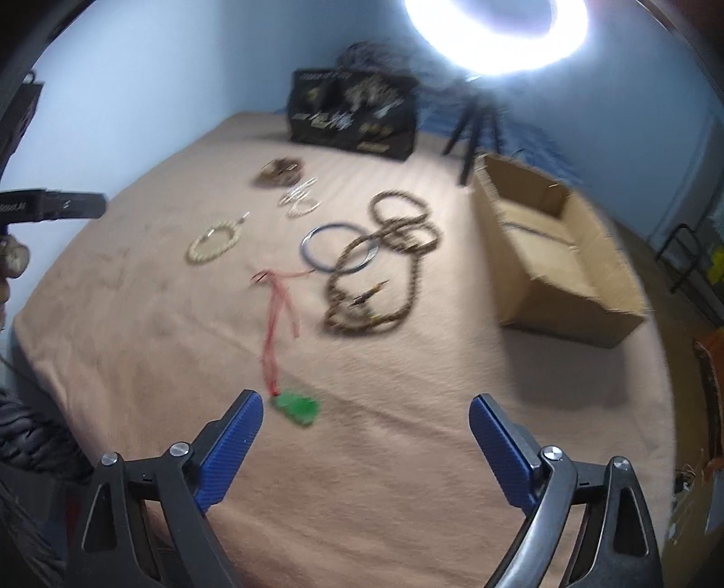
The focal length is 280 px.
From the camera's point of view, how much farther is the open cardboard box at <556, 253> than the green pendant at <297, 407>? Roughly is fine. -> The depth of the open cardboard box at <556, 253> exceeds that of the green pendant at <297, 407> by 12 cm.
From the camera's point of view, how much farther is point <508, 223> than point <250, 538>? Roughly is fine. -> The depth of point <508, 223> exceeds that of point <250, 538> by 19 cm.
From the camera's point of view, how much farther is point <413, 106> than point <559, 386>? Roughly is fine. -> The depth of point <413, 106> exceeds that of point <559, 386> by 15 cm.
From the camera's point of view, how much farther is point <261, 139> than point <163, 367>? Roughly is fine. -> The depth of point <261, 139> exceeds that of point <163, 367> by 28 cm.
